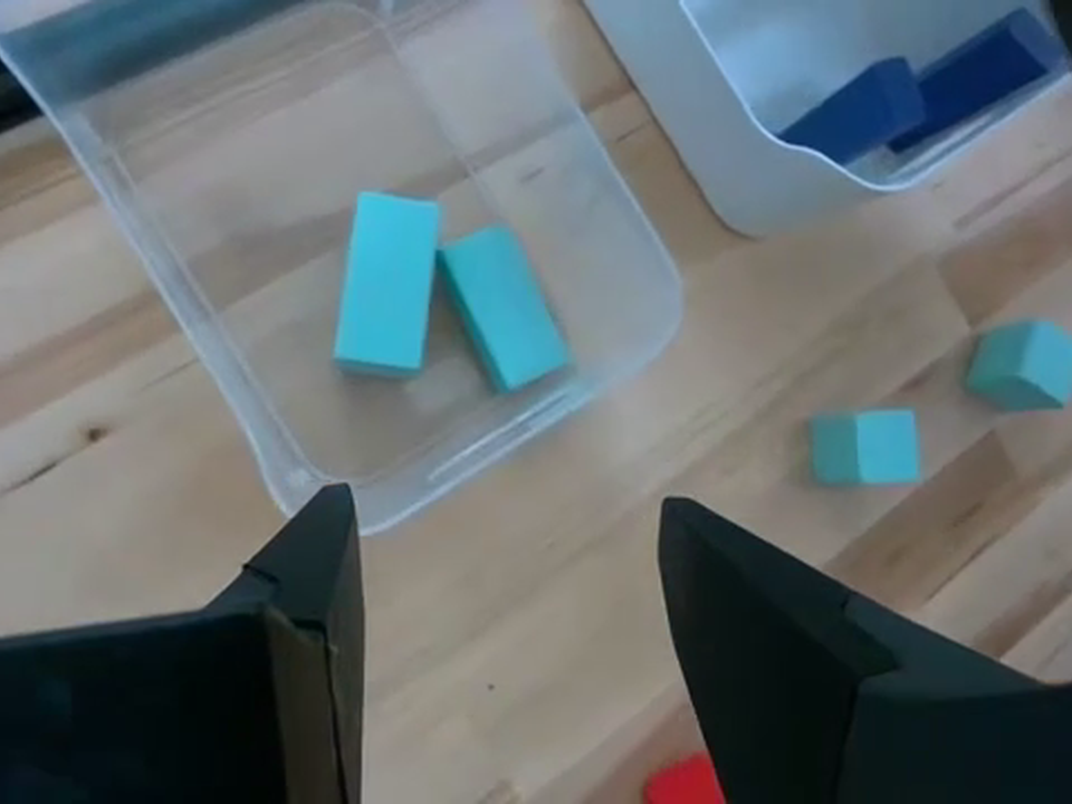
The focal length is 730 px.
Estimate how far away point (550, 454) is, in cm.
29.8
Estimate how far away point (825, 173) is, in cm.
25.3
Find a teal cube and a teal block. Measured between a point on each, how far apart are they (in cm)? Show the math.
Teal cube: pixel (1023, 376), depth ≈ 31.7 cm
Teal block: pixel (383, 320), depth ≈ 25.4 cm
Gap across the image ≈ 27.3 cm
Depth gap = 31.7 − 25.4 = 6.3 cm
Straight-line distance = √(gap across the image² + depth gap²) = √(27.3² + 6.3²) = 28.0 cm
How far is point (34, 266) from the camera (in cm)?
26.1
